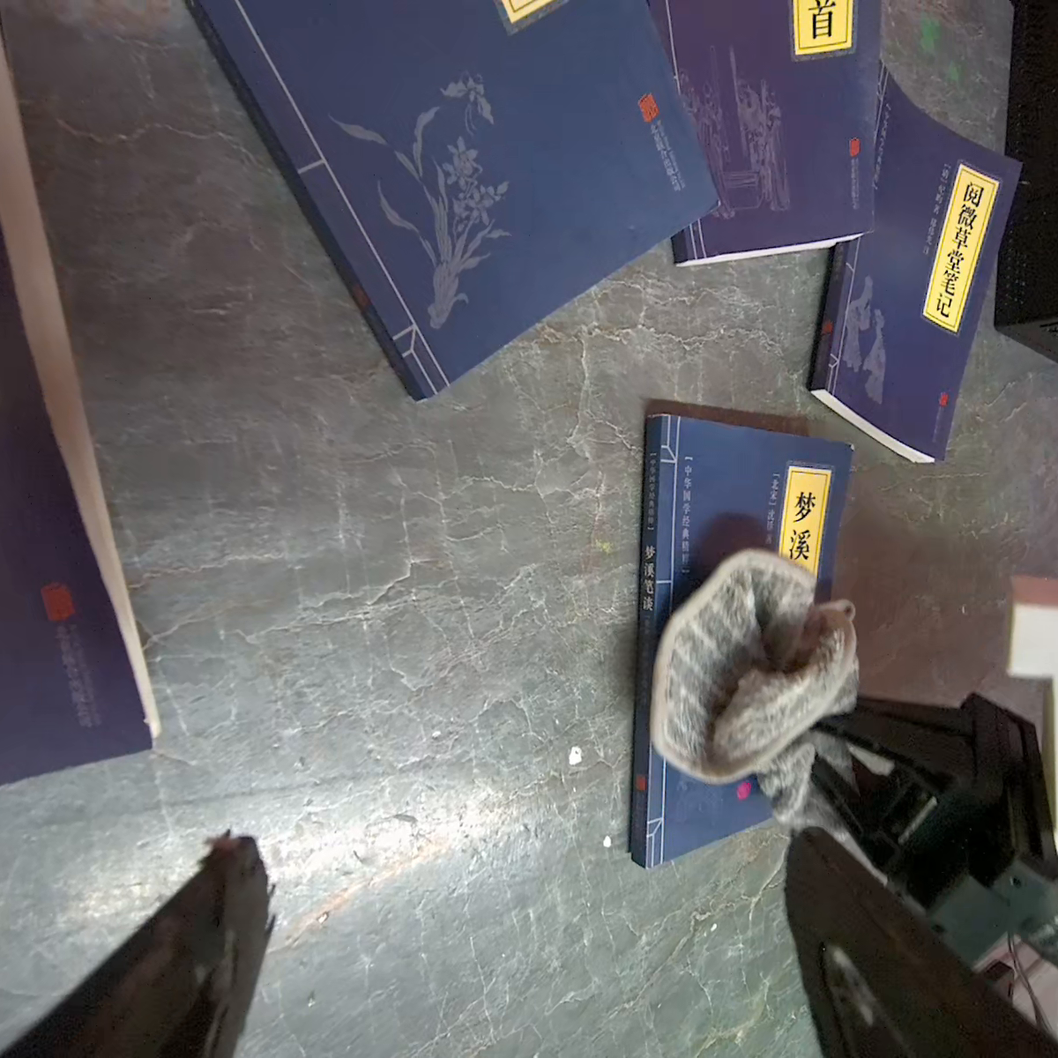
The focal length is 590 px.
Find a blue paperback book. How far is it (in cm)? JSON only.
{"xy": [907, 280], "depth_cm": 36.3}
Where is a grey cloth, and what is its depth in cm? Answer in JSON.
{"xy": [755, 670], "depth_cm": 25.8}
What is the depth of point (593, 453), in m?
0.249
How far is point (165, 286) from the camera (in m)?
0.163
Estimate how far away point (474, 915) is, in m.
0.225
